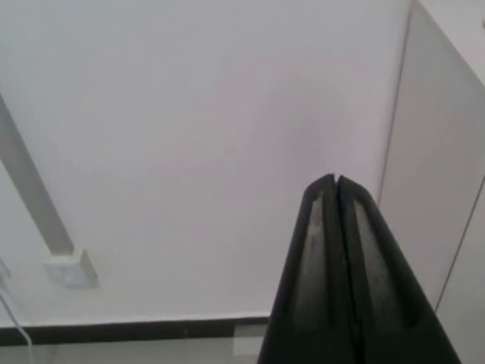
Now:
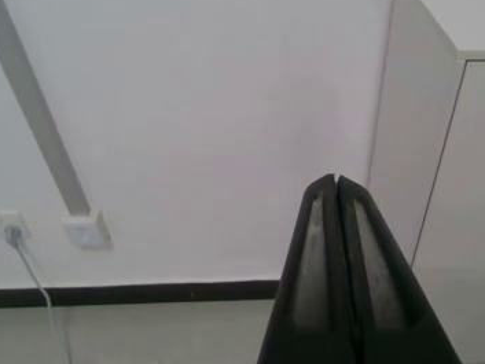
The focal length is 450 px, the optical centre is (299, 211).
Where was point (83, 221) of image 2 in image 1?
[65, 261]
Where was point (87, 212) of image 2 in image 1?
[70, 251]
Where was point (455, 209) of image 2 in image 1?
[482, 273]
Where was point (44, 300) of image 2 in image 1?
[24, 339]
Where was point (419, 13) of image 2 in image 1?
[441, 47]
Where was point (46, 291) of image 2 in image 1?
[25, 331]
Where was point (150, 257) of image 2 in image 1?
[139, 295]
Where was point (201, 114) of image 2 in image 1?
[192, 149]
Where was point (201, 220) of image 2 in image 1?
[194, 258]
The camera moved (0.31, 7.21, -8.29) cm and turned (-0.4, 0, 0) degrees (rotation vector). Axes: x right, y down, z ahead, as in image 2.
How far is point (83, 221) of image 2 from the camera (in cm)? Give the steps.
In image 1: (65, 261)
Lens distortion: small
Corrected for the turn = (65, 261) rotated by (0.4, 0, 0) degrees = (65, 258)
Shift in y = 258 - 221 = 37 px
Pixels from centre = 258 - 211 = 47 px
Depth = (focal length × move down - pixels from centre × move ahead) / shift = (450 × 7.21 - 47 × (-8.29)) / 37 = (3244.5 - (-389.63)) / 37 = 3634.13 / 37 = 98.2 cm
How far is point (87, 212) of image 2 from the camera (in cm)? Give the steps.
In image 1: (70, 251)
Lens distortion: small
Corrected for the turn = (70, 251) rotated by (0.4, 0, 0) degrees = (70, 248)
Shift in y = 248 - 212 = 36 px
Pixels from centre = 248 - 211 = 37 px
Depth = (focal length × move down - pixels from centre × move ahead) / shift = (450 × 7.21 - 37 × (-8.29)) / 36 = (3244.5 - (-306.73)) / 36 = 3551.23 / 36 = 98.6 cm
